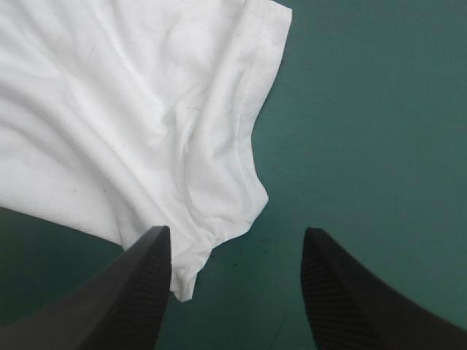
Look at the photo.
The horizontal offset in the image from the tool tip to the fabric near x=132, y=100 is 0.088 meters to the left.
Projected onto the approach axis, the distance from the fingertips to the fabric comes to 0.206 meters.
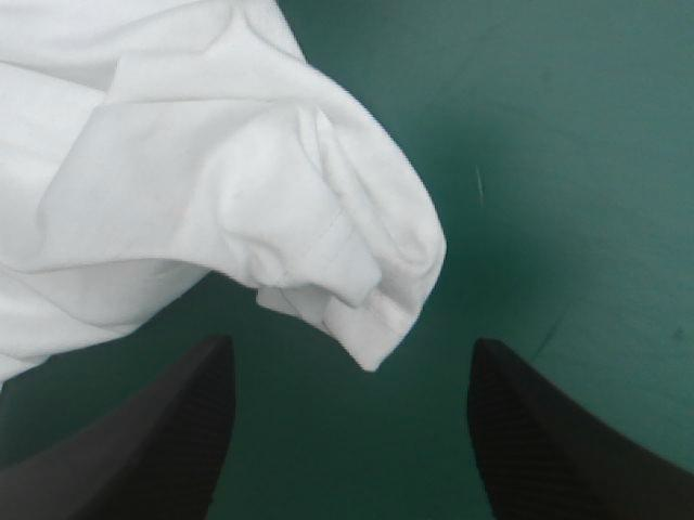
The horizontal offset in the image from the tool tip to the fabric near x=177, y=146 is 0.047 meters to the left.
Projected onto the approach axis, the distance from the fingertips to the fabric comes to 0.042 meters.
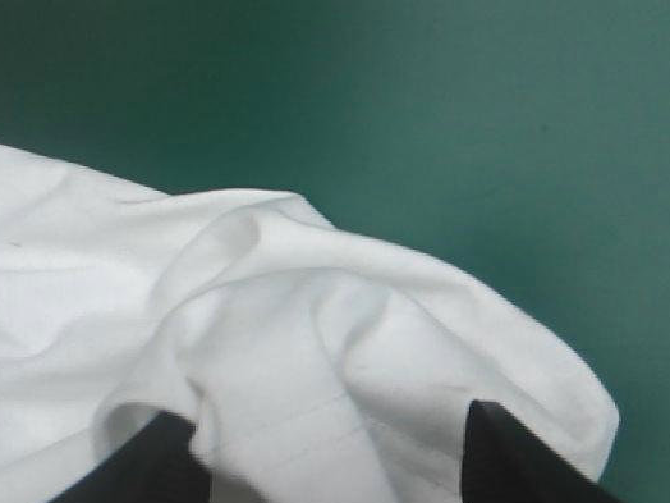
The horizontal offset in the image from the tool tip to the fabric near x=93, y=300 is 0.067 meters to the left.
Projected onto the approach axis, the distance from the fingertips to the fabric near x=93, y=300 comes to 0.060 meters.
